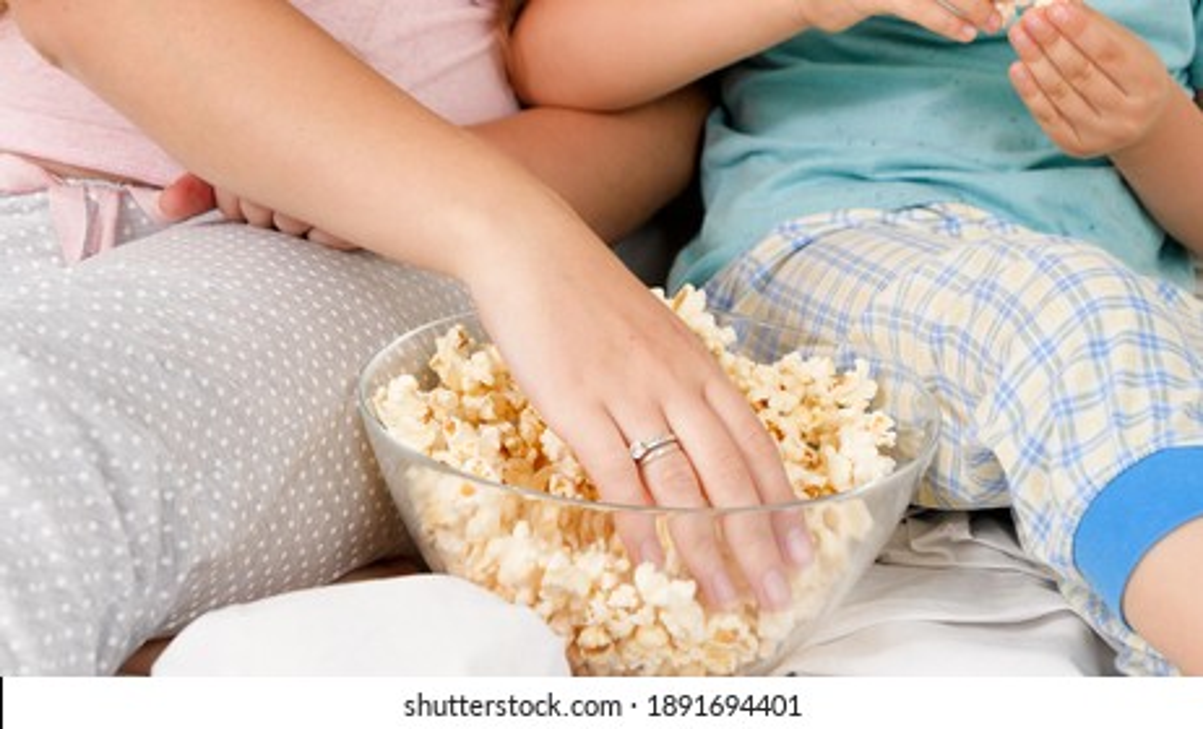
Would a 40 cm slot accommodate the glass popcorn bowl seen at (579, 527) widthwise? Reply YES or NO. YES.
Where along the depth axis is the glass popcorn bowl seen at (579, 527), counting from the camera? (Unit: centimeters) Around 99.9 cm.
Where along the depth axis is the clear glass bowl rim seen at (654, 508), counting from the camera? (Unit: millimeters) Close to 976 mm.
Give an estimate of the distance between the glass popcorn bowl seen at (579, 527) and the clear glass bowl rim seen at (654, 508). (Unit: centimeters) Somewhere around 3.8 cm.
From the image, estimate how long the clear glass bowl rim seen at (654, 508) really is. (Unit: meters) Estimated 0.239 m.
